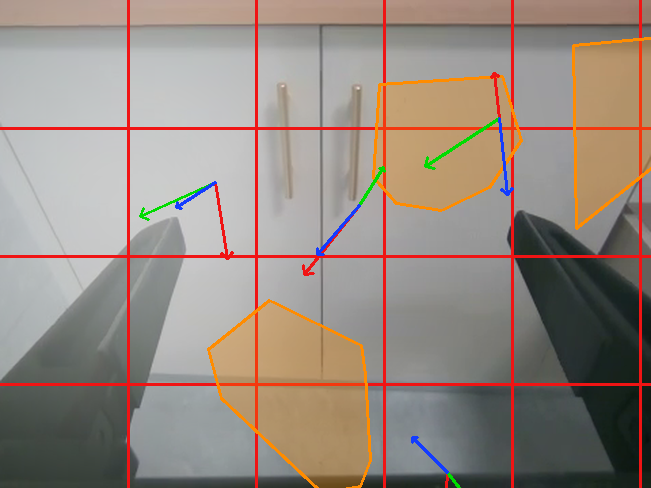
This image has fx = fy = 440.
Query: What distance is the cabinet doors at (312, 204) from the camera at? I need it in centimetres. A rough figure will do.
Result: 59 cm
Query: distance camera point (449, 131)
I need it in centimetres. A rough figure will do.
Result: 51 cm
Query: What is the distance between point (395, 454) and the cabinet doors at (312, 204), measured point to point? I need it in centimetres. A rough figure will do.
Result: 56 cm
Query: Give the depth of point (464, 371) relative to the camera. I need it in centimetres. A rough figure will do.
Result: 82 cm
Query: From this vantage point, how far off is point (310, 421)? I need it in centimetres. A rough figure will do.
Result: 90 cm
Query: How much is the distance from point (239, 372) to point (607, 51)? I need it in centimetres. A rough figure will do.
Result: 76 cm
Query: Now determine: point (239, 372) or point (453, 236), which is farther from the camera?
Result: point (239, 372)
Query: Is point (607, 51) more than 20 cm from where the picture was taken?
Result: yes
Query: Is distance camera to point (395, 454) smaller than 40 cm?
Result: no
